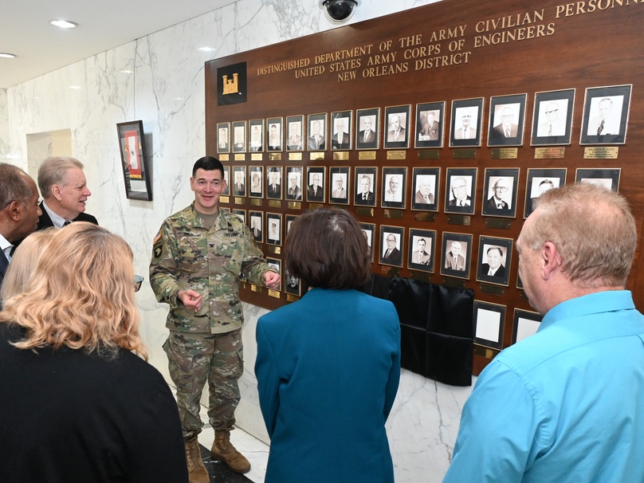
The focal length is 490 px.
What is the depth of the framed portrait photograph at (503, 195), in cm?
197.4
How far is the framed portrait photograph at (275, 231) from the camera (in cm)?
304.9
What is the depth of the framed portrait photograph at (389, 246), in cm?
239.8
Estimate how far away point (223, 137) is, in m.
3.33
